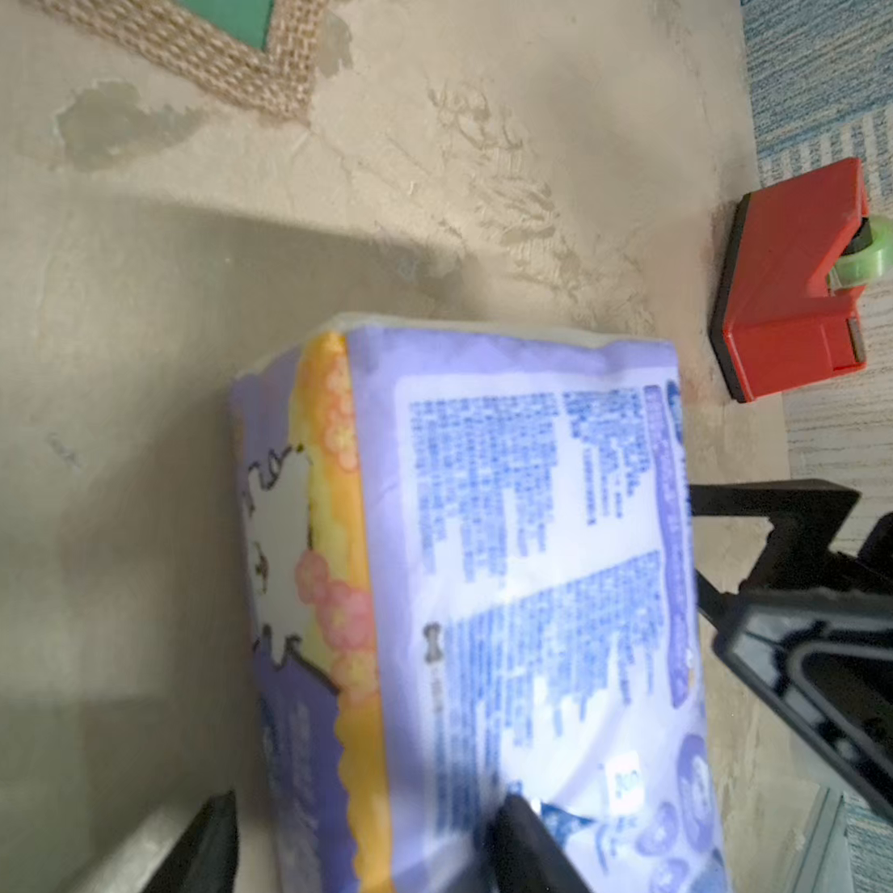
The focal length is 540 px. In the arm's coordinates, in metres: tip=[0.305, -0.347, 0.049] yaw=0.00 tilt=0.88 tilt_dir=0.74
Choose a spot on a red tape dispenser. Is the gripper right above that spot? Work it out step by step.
Red tape dispenser: pixel (788, 277)
Where the gripper would land: (372, 777)
Gap right in the picture ~ 0.326 m
Gap up in the picture ~ 0.173 m
Picture right, in the arm's axes = (cos(yaw), sin(yaw)) = (cos(0.00), sin(0.00)) = (1.000, 0.000)
Picture up, in the arm's axes = (-sin(yaw), cos(yaw)) = (0.000, 1.000)
Move = gap right * picture right + gap up * picture up = 0.326 * (1.000, 0.000) + 0.173 * (0.000, 1.000) = (0.326, 0.173) m
Target = tip + move = (0.305, -0.347) + (0.326, 0.173) = (0.631, -0.174) m
Distance to move = sqrt(0.326**2 + 0.173**2) = 0.369 m
Lined up (within 0.02 m)? 0.369 >= 0.02, so no
